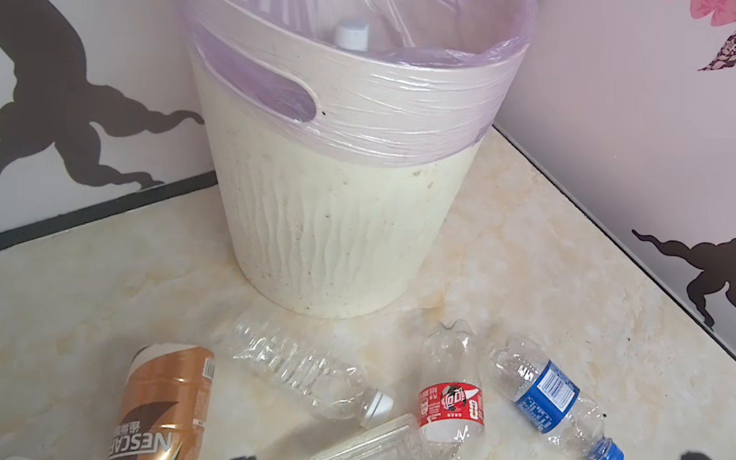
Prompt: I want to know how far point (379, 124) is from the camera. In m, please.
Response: The camera is 0.278 m from point (379, 124).

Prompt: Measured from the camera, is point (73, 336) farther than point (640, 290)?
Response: No

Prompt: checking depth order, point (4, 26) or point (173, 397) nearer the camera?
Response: Point (173, 397) is in front.

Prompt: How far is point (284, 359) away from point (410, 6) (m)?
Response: They're about 0.356 m apart.

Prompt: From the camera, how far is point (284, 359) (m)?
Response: I'd say 0.447 m.

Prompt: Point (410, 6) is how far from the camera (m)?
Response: Roughly 0.453 m.

